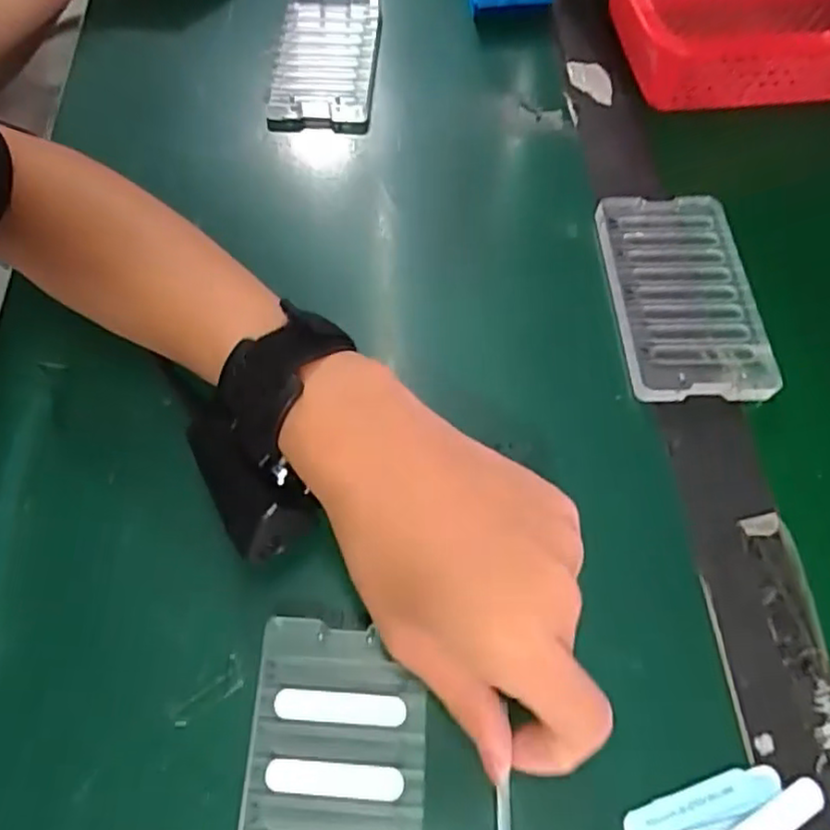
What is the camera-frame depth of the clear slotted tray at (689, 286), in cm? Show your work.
Edge pixels: (685, 195), (732, 402)
True span parallel to the image plane ≈ 11.3 cm
Span in pixels = √((732 - 685)² + (402 - 195)²) = 212 px
Focal length ≈ 680 px
Distance = focal length × true span / span in pixels = 680 × 11.3 / 212 = 36.2 cm
